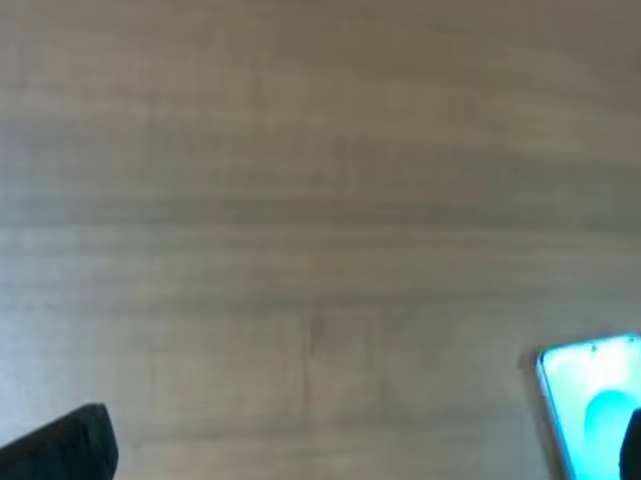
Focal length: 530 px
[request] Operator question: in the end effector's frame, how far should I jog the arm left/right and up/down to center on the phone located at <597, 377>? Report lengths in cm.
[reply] 11.4 cm right, 10.6 cm down
